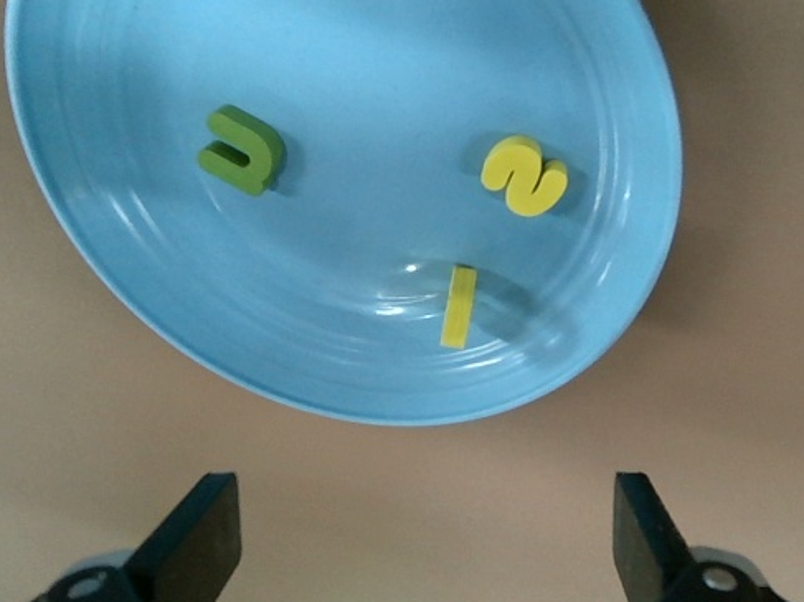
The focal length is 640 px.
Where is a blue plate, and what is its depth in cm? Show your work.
Location: (400, 2)
Opposite edges: (20, 132), (677, 132)
Apparent span = 677 - 20 = 657 px
True span ~ 18.9 cm
Distance from the camera = focal length * true span / apparent span = 640 * 18.9 / 657 = 18.4 cm
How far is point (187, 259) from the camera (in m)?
0.23
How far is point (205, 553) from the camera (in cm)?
13.1
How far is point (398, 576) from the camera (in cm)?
33.8
